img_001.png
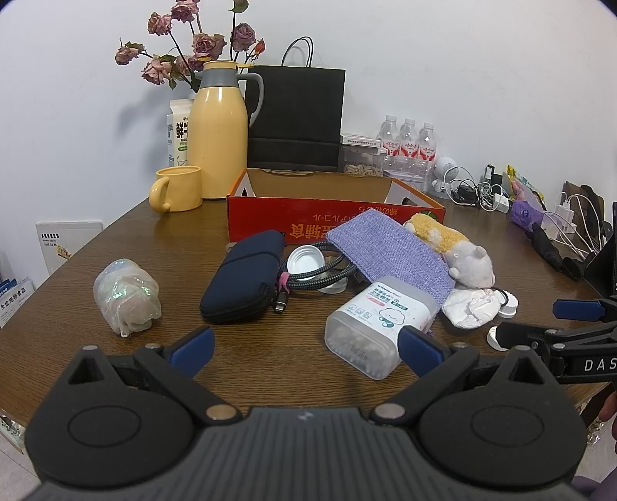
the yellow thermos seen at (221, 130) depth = 54cm
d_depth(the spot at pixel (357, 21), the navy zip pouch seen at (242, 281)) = 38cm
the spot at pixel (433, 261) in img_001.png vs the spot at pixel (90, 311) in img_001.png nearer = the spot at pixel (90, 311) in img_001.png
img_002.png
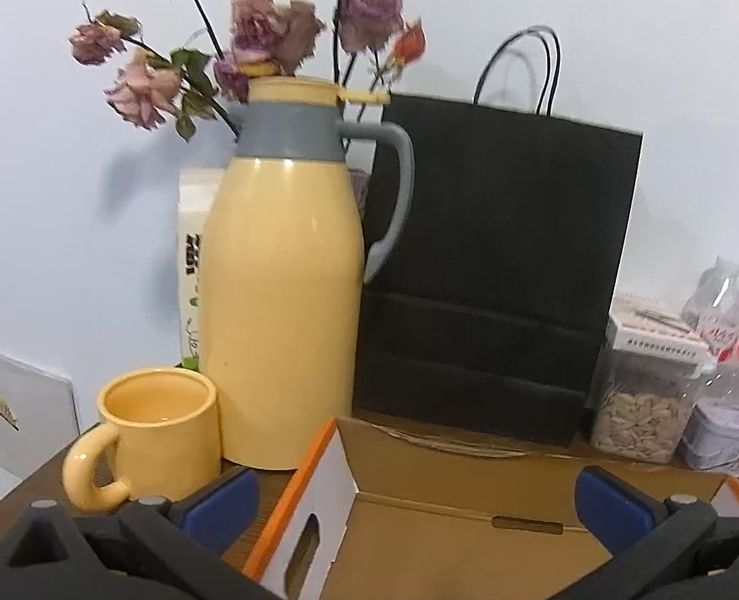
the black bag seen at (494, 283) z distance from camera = 47cm
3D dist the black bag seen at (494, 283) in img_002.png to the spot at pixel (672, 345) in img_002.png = 18cm
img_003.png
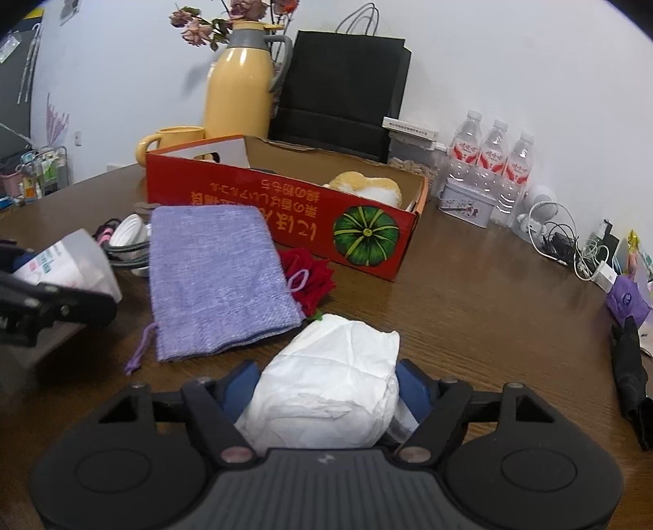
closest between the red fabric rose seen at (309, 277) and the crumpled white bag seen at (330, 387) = the crumpled white bag
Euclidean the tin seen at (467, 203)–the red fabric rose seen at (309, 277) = 45cm
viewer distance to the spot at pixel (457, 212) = 54cm
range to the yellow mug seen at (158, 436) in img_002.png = 32cm
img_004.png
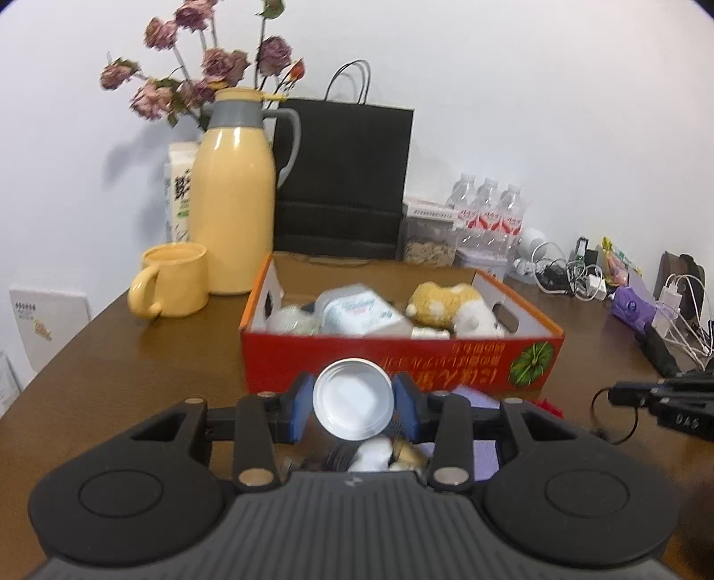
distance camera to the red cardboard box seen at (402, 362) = 29cm
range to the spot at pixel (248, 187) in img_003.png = 28cm
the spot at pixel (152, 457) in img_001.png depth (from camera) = 4cm
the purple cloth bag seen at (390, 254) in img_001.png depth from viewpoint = 31cm
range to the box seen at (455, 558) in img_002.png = 31cm
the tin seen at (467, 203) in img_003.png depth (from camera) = 52cm
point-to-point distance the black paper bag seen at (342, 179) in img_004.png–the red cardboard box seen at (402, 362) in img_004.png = 41cm
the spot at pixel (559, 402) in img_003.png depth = 19cm
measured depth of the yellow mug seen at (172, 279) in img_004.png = 38cm
